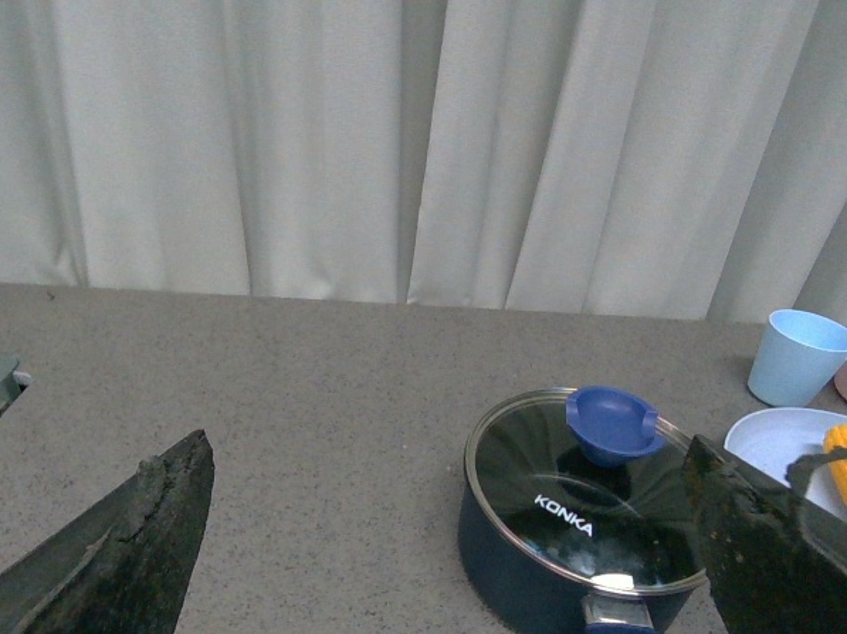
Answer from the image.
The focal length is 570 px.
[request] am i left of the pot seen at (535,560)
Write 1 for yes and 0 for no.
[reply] 1
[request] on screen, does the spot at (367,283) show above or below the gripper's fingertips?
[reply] above
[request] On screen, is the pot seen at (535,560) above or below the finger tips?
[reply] below
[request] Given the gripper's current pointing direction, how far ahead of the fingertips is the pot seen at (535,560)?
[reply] 0.134 metres
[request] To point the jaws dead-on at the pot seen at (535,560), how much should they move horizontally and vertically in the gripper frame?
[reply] right: 0.070 metres and down: 0.191 metres
